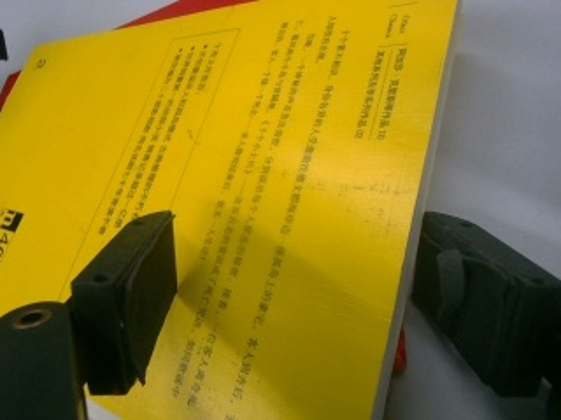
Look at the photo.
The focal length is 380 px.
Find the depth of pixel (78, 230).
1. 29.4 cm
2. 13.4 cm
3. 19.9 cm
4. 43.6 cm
2. 13.4 cm
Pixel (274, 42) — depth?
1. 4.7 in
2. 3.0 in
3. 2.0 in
1. 4.7 in
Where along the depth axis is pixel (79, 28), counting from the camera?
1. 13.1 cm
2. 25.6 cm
2. 25.6 cm
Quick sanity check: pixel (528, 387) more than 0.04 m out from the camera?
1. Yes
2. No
1. Yes
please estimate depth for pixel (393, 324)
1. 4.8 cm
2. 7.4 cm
2. 7.4 cm
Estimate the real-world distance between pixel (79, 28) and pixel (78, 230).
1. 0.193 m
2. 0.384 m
1. 0.193 m
